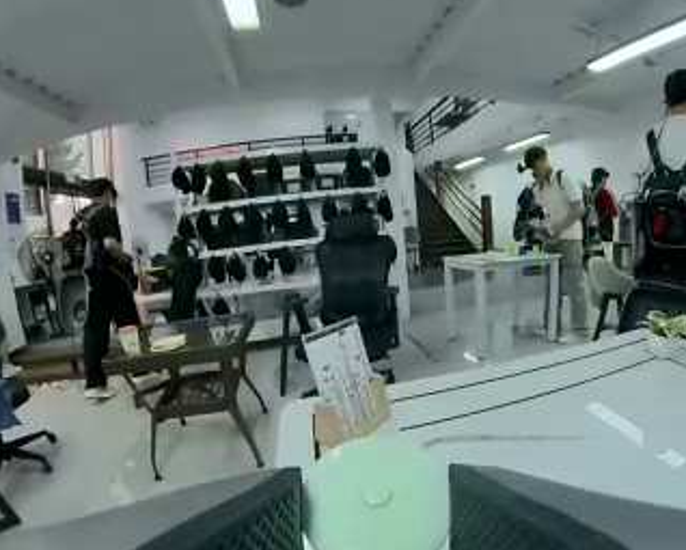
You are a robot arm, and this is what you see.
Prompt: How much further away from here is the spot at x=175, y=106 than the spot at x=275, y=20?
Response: It's 0.85 metres deeper.

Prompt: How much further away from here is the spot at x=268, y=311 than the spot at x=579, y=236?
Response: It's 1.17 metres deeper.

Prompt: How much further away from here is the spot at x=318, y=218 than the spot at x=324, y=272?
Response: It's 1.05 metres deeper.

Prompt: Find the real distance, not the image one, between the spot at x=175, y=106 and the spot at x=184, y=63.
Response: Roughly 0.58 metres.

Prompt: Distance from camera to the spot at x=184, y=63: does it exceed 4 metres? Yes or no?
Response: No.

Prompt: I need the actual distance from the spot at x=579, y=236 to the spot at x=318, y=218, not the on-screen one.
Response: approx 2.31 metres

